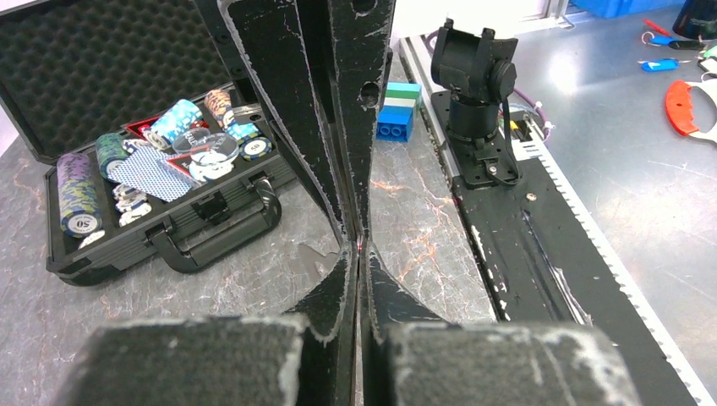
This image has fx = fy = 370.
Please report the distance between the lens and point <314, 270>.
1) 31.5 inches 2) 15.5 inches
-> 2)
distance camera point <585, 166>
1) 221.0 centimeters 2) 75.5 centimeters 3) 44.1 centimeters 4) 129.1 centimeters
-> 3)
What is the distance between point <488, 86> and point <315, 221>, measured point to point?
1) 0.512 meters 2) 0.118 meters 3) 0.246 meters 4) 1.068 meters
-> 3)
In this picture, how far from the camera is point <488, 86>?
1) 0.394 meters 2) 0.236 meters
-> 1)
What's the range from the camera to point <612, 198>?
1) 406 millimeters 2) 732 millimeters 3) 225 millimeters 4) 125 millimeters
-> 1)
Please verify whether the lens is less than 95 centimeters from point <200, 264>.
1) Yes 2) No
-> 1)
